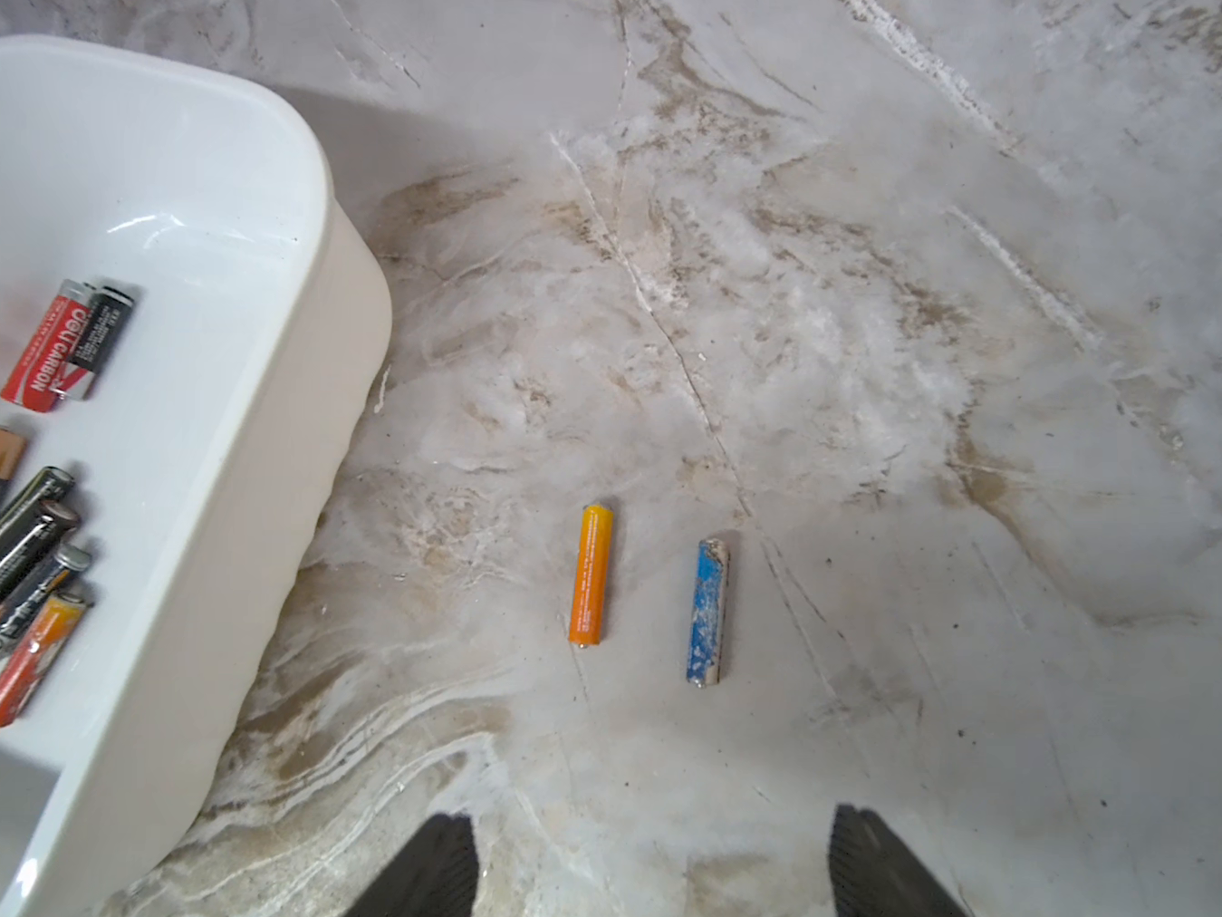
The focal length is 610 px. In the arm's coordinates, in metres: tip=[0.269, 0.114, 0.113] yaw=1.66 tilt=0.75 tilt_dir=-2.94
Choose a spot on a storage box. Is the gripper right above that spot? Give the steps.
Storage box: at (288, 428)
Where the gripper would land: (689, 763)
Offset right in the picture ≈ -0.117 m
Offset up in the picture ≈ 0.089 m
Picture right, in the arm's axes = (cos(yaw), sin(yaw)) = (cos(1.66), sin(1.66)) = (-0.089, 0.996)
Picture up, in the arm's axes = (-sin(yaw), cos(yaw)) = (-0.996, -0.089)
Move = offset right · picture right + offset up · picture up = -0.117 · (-0.089, 0.996) + 0.089 · (-0.996, -0.089) = (-0.078, -0.124) m
Goal = tip + move = (0.269, 0.114) + (-0.078, -0.124) = (0.191, -0.010) m
Length of the move = √((-0.078)² + (-0.124)²) = 0.146 m
Lined up (within 0.02 m)? 0.146 ≥ 0.02, so no
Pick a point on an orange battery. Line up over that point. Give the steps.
Orange battery: at (591, 588)
Where the gripper would land: (689, 763)
Offset right in the picture ≈ -0.031 m
Offset up in the picture ≈ 0.050 m
Picture right, in the arm's axes = (cos(yaw), sin(yaw)) = (cos(1.66), sin(1.66)) = (-0.089, 0.996)
Picture up, in the arm's axes = (-sin(yaw), cos(yaw)) = (-0.996, -0.089)
Move = offset right · picture right + offset up · picture up = -0.031 · (-0.089, 0.996) + 0.050 · (-0.996, -0.089) = (-0.047, -0.035) m
Goal = tip + move = (0.269, 0.114) + (-0.047, -0.035) = (0.222, 0.079) m
Length of the move = √((-0.047)² + (-0.035)²) = 0.059 m
Lined up before moving (within 0.02 m)? 0.059 ≥ 0.02, so no
